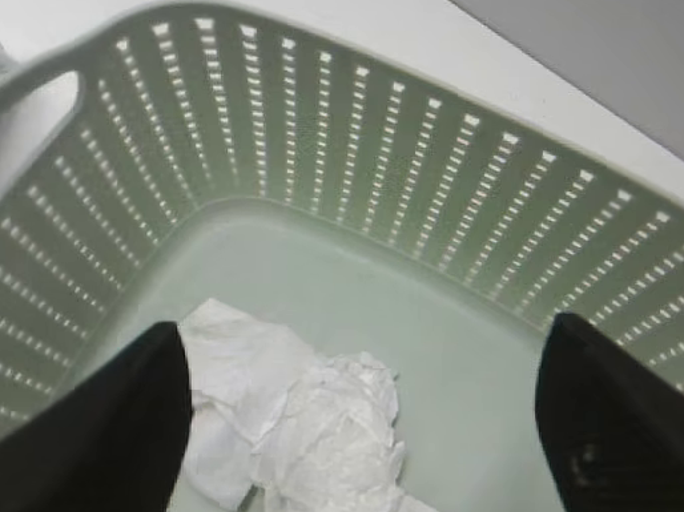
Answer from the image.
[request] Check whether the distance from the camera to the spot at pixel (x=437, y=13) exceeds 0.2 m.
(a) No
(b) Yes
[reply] b
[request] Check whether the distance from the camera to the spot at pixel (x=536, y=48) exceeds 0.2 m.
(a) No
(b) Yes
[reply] b
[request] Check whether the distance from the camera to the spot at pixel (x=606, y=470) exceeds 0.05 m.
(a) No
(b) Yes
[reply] b
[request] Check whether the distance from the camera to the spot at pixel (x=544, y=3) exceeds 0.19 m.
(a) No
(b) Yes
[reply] b
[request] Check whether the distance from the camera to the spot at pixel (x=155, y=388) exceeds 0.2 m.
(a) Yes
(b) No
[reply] b
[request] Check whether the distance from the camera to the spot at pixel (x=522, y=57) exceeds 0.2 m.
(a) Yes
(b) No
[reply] a
